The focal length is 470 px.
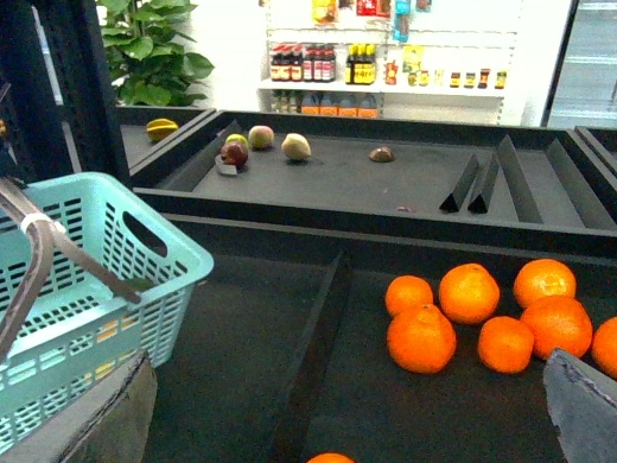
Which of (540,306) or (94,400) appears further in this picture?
(540,306)

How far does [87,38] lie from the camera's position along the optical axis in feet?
2.729

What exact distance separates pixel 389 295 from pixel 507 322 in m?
0.184

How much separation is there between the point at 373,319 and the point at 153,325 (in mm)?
378

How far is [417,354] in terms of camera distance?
25.47 inches

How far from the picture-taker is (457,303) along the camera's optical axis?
2.421ft

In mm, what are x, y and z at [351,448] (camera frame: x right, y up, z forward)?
(53, -267, 568)

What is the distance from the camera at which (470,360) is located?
0.685 m

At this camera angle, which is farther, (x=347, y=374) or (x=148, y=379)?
(x=347, y=374)

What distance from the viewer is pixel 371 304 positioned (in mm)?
809

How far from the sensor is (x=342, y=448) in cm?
56.9

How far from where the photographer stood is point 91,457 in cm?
7.5

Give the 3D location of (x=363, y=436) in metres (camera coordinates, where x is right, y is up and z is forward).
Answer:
(0.070, -0.258, 0.584)

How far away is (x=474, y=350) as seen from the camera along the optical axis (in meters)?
0.703

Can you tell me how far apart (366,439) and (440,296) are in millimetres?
285

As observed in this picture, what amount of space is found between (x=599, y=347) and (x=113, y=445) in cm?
71.8

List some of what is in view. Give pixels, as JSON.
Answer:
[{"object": "basket", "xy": [39, 319]}]
